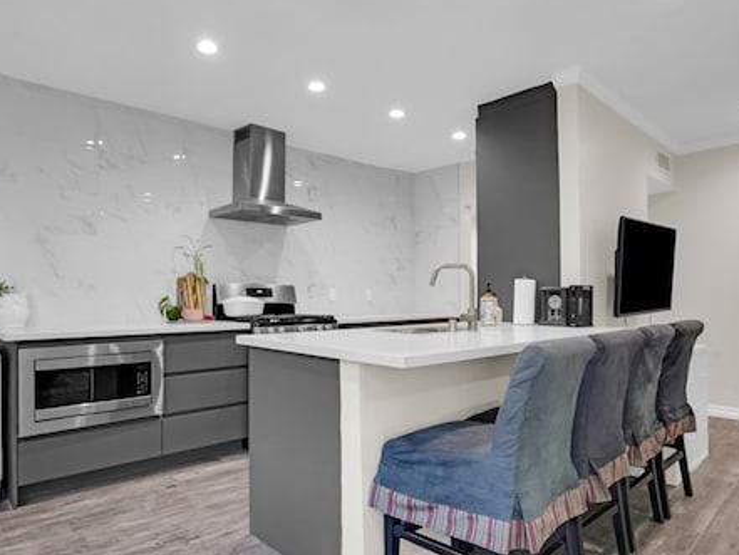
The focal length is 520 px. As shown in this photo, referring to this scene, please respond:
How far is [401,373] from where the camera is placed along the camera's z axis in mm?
1888

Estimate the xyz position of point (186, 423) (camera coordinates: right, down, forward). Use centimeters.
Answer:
(-115, 92, 327)

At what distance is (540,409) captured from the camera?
147 centimetres

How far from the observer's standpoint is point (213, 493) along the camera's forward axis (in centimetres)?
281

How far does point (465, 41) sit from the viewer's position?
2.81m

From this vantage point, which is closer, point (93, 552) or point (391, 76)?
point (93, 552)

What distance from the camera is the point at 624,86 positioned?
3.42 m

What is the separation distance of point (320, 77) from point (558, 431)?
2613 millimetres

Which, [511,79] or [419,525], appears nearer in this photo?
[419,525]

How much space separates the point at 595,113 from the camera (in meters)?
3.39

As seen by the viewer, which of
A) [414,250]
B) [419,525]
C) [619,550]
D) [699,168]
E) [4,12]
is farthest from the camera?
[414,250]

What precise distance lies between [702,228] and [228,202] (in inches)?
167

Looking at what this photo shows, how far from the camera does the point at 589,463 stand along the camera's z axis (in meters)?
1.76

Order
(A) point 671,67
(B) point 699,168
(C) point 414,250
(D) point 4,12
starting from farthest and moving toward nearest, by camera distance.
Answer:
(C) point 414,250 > (B) point 699,168 > (A) point 671,67 > (D) point 4,12

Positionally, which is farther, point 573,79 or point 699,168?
point 699,168

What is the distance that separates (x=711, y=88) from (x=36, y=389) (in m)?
4.52

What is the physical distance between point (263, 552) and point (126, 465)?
54.8 inches

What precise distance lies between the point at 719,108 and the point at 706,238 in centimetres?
134

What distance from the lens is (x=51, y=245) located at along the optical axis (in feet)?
11.1

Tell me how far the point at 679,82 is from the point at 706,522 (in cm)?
265

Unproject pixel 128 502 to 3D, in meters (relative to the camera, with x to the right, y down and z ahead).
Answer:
(-1.27, 1.18, 2.72)

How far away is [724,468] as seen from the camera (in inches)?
126

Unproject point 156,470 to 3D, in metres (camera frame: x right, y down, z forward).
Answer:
(-1.32, 1.20, 3.22)
